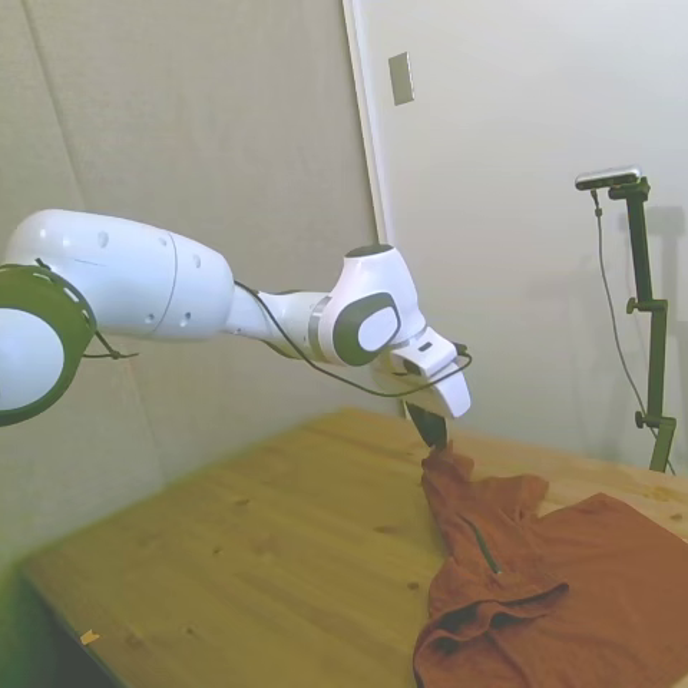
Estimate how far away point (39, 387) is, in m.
0.394
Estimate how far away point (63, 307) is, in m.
0.413
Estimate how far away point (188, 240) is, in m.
0.547
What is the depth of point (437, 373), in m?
0.790
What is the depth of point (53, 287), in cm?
41.9
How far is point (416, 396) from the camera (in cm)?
85.9
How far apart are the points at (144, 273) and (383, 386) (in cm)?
48.4
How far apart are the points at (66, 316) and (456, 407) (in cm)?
50.2
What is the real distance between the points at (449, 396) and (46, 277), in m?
0.494
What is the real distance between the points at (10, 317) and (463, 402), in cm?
54.6
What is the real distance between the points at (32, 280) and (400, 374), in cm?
50.0
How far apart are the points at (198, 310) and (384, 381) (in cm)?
41.3
